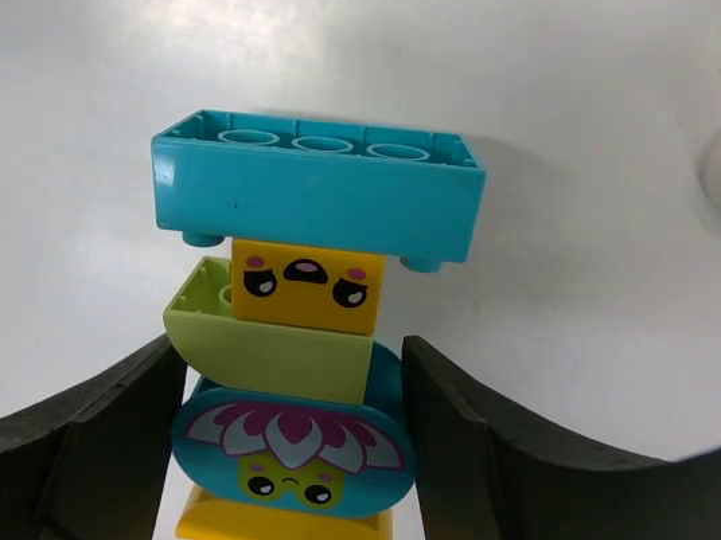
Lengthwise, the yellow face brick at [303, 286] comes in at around 3 centimeters.
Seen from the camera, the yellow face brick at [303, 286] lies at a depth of 11 centimeters.
